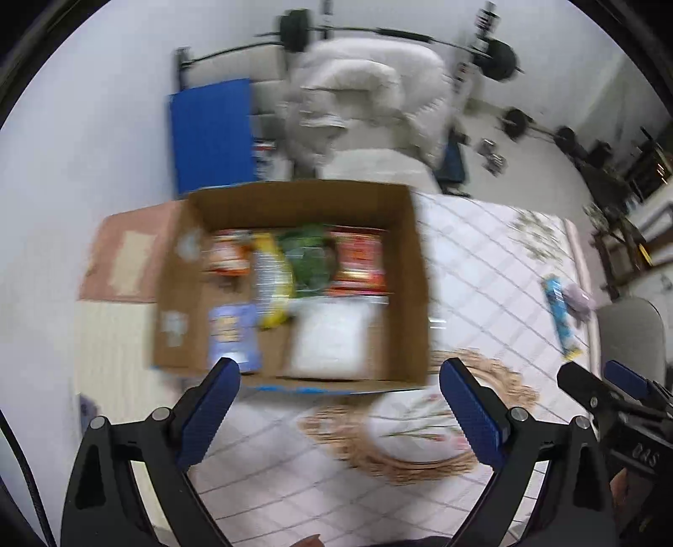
Where along the depth axis is the spot at pixel (547, 359), counting from the camera?
=> 35.4 cm.
Give me the depth of the blue-purple packet seen at (231, 337).
=> 33.3 cm.
If I'm looking through this camera, how far away is the weight bench seen at (370, 97)?
=> 67.0 cm.
If I drew a straight line from the open cardboard box seen at (417, 295) to the weight bench seen at (370, 97), how long would it be?
=> 71.5 cm.
Which has the larger distance to the camera, the white bag seen at (330, 341) or the spot at pixel (380, 336)?
=> The spot at pixel (380, 336).
Give me the range from the camera to the spot at pixel (486, 119).
=> 163.4 cm.
Would the spot at pixel (317, 186) be farther from the viewpoint than the spot at pixel (531, 196)? Yes or no?
=> No.
Please report the distance between the lens and the open cardboard box seen at (417, 295).
=> 31.7 cm.
